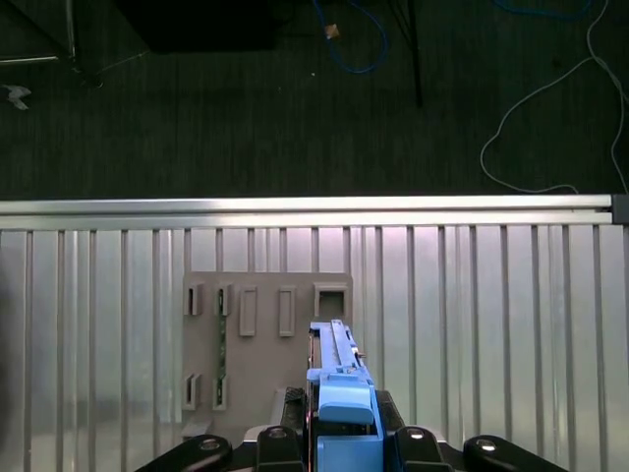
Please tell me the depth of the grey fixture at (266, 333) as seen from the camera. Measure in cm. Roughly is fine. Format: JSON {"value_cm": 47}
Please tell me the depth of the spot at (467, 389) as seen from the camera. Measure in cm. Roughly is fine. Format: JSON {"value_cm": 48}
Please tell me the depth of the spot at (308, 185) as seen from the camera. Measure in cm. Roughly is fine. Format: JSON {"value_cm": 130}
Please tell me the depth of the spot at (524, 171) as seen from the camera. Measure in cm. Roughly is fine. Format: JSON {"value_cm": 132}
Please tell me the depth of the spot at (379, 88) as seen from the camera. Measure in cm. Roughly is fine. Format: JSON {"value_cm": 131}
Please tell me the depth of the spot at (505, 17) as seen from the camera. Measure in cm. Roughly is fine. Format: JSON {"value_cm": 133}
